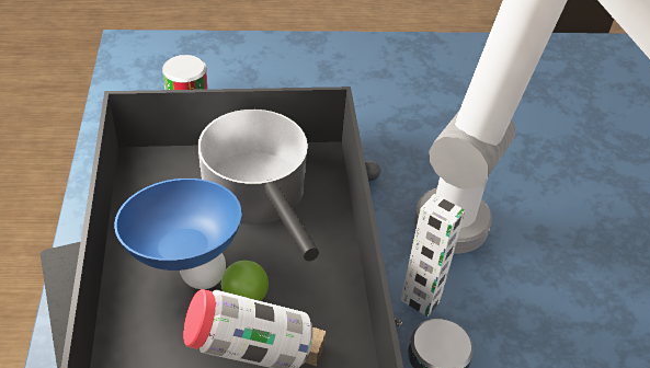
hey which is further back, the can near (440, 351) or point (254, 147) Point (254, 147) is the more distant one.
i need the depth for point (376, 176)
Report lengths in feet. I'd estimate 4.2 feet.
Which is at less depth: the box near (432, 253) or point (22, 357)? That's the box near (432, 253).
